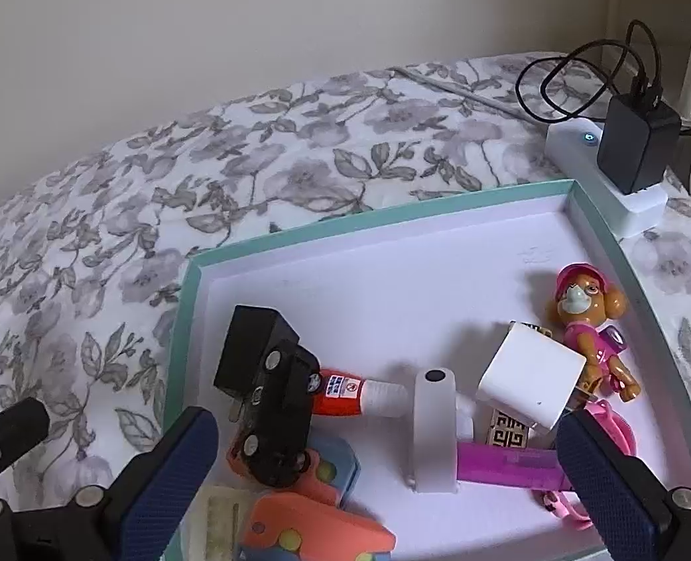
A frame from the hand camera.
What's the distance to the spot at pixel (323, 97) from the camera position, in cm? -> 44.7 cm
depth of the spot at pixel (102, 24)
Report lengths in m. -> 0.417 m
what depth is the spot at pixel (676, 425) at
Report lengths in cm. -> 15.7 cm
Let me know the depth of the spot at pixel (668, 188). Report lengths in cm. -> 26.2 cm
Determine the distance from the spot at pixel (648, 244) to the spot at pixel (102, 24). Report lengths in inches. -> 27.0 in
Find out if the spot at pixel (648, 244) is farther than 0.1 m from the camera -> yes
